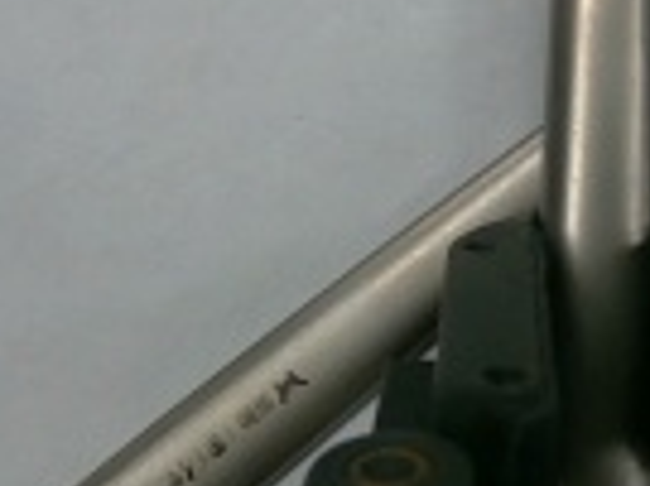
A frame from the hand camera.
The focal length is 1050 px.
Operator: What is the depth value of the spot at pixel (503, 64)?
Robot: About 11 centimetres from the camera.
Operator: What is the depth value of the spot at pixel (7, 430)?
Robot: About 12 centimetres from the camera.
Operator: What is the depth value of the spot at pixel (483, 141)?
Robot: About 11 centimetres from the camera.
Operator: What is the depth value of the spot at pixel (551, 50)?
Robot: About 10 centimetres from the camera.
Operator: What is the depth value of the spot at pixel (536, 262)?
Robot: About 9 centimetres from the camera.
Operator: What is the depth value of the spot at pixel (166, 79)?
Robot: About 12 centimetres from the camera.
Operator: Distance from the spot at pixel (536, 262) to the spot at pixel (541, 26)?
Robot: Best guess: 3 centimetres.
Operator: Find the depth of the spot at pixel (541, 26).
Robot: That's 11 centimetres.
